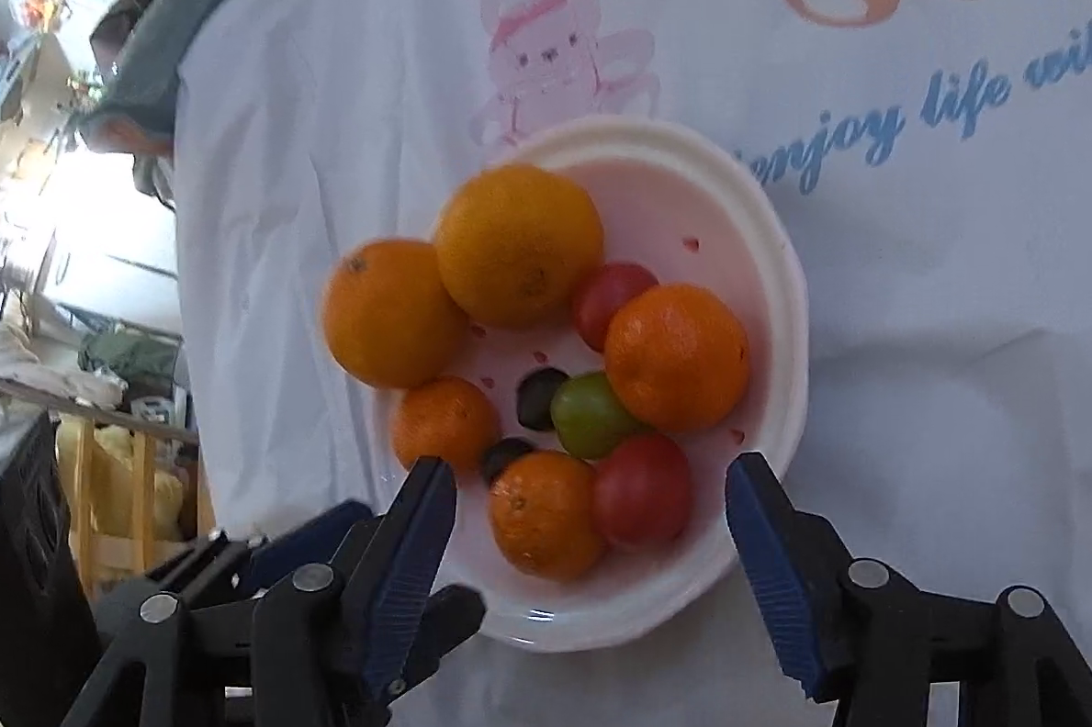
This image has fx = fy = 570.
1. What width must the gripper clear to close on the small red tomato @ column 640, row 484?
about 3.0 centimeters
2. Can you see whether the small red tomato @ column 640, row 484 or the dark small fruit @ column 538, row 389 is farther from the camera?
the dark small fruit
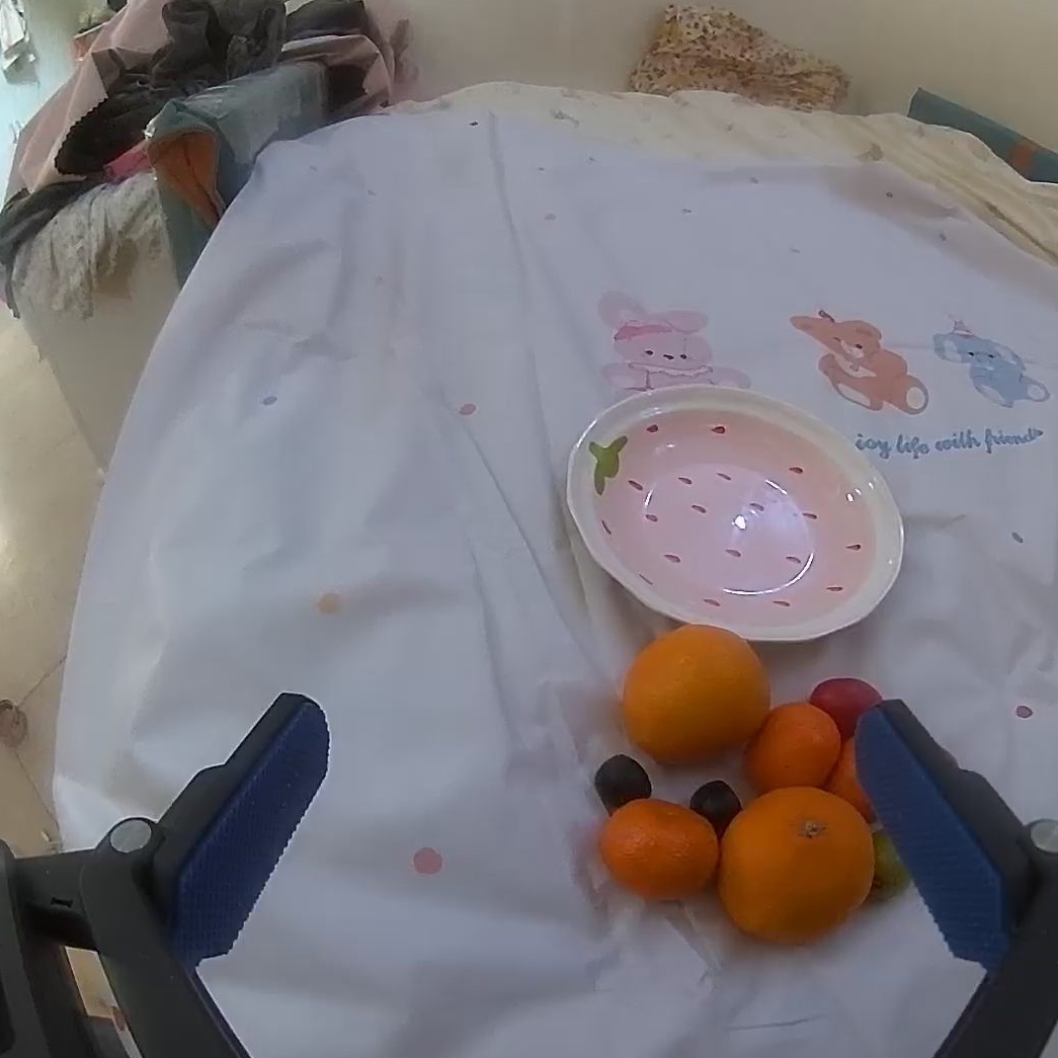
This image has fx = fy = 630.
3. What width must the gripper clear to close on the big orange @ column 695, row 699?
about 6.3 centimeters
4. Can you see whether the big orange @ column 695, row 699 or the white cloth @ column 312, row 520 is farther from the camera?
the white cloth
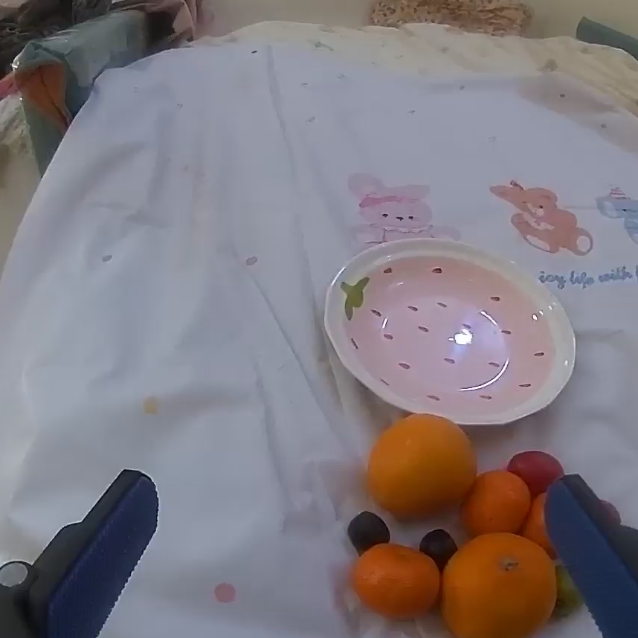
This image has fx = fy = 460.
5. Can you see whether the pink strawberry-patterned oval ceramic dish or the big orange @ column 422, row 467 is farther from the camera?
the pink strawberry-patterned oval ceramic dish
